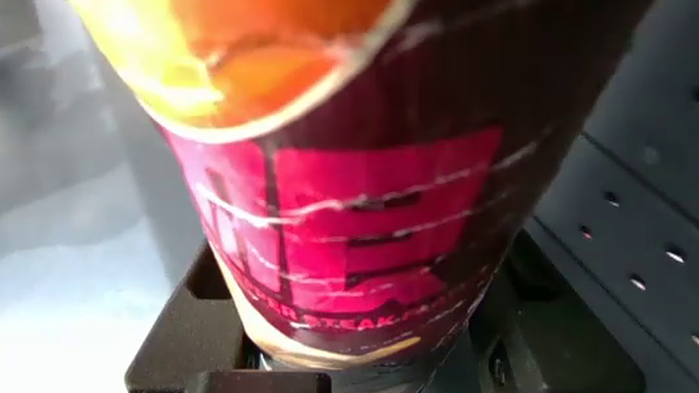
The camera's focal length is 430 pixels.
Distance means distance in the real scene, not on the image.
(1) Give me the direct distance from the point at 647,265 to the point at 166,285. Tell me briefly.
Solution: Close to 19.6 cm.
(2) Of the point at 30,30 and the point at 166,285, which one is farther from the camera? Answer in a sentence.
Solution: The point at 30,30 is farther.
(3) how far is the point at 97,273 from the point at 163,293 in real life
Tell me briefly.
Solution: Close to 3.7 cm.
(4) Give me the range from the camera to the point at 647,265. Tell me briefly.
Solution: Maybe 15.7 cm.
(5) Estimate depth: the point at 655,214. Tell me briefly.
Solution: Around 14.5 cm.
